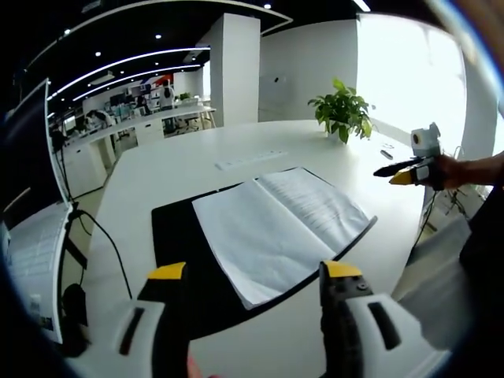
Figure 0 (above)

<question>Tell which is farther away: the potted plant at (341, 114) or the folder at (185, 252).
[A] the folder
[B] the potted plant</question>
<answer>B</answer>
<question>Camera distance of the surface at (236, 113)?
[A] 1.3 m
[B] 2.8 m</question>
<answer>B</answer>
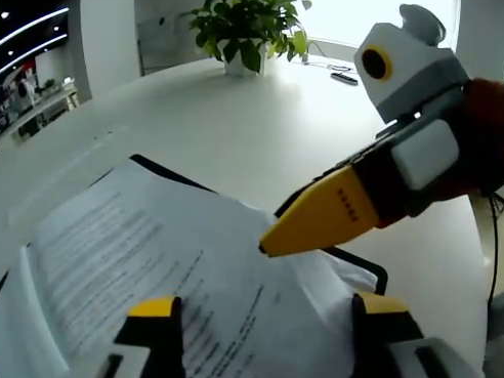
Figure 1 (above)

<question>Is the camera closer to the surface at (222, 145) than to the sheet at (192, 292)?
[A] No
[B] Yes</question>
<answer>A</answer>
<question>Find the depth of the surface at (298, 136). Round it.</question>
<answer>0.3 m.</answer>
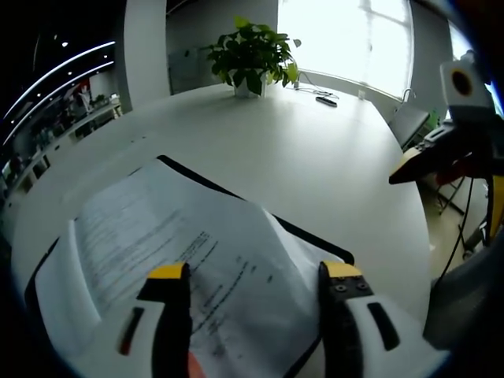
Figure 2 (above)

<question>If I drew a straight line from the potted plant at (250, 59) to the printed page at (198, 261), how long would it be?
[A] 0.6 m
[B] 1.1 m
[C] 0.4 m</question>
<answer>A</answer>
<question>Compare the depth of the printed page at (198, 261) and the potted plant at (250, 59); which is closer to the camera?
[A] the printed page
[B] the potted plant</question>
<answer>A</answer>
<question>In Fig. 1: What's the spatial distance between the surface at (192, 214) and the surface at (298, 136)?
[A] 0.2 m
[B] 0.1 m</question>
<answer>A</answer>
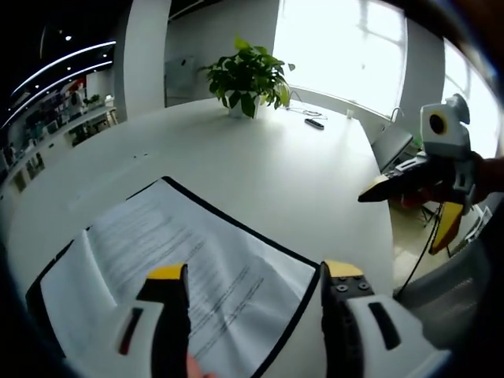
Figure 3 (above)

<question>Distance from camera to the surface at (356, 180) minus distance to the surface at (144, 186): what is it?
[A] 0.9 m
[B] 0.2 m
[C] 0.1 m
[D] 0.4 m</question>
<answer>C</answer>
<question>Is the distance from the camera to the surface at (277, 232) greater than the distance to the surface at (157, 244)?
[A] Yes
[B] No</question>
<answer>A</answer>
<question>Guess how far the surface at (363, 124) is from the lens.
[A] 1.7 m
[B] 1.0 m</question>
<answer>A</answer>
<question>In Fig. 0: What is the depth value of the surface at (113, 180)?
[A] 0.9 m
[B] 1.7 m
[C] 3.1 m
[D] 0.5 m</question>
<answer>D</answer>
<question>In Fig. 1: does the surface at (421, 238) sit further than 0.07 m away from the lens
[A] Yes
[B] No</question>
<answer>A</answer>
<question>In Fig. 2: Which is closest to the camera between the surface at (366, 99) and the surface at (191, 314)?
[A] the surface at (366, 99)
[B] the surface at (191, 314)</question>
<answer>B</answer>
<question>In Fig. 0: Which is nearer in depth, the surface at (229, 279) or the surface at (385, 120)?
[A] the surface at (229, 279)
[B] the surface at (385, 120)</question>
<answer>A</answer>
